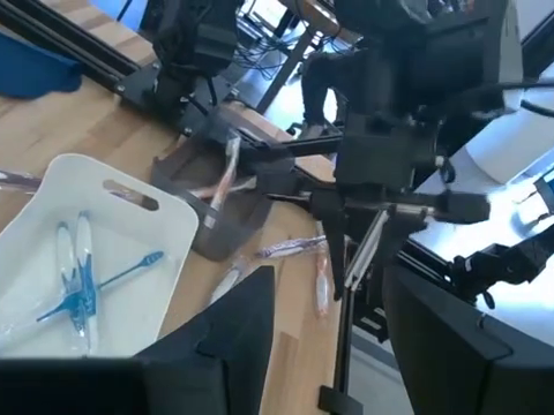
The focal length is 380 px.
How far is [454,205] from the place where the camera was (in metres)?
0.271

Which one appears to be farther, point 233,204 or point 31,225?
point 233,204

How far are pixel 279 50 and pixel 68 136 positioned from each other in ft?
8.054

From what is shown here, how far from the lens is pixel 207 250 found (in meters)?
0.445

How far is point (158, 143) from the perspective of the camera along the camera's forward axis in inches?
21.37

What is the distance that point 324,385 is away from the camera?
1.384 ft

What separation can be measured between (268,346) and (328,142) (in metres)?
0.475

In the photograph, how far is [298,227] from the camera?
1.903 ft

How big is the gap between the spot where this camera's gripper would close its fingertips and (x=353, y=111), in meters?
0.213

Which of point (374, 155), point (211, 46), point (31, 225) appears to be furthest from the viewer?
point (211, 46)

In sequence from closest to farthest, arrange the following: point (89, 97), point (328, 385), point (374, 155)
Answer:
point (374, 155) < point (328, 385) < point (89, 97)

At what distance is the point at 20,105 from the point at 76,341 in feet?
0.999

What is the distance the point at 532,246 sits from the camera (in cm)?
58.5

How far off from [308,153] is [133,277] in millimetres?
297

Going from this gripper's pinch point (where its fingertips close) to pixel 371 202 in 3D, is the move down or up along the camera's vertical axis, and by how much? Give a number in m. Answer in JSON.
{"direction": "up", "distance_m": 0.024}

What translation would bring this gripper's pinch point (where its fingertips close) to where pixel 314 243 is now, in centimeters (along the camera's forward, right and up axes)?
(45.4, 4.0, -3.5)

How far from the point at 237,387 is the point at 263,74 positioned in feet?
8.365

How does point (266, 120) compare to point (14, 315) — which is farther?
point (266, 120)

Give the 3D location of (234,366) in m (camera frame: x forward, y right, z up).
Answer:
(0.061, -0.007, -0.026)

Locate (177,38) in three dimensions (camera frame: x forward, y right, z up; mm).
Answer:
(491, -128, 218)

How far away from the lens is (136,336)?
352 millimetres

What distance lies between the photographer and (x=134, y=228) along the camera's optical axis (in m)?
0.406

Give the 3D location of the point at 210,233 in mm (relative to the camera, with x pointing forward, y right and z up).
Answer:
(419, -72, -29)

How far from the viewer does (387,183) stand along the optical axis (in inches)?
10.10

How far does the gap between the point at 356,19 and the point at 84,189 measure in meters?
0.294

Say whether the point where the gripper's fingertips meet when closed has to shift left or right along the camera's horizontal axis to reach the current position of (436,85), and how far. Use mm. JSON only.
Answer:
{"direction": "right", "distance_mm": 98}
